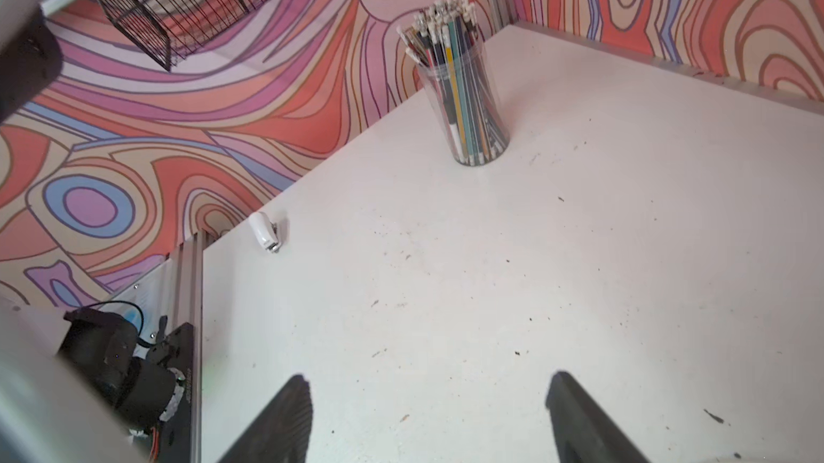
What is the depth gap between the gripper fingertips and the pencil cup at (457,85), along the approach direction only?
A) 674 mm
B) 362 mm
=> B
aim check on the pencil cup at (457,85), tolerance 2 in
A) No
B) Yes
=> B
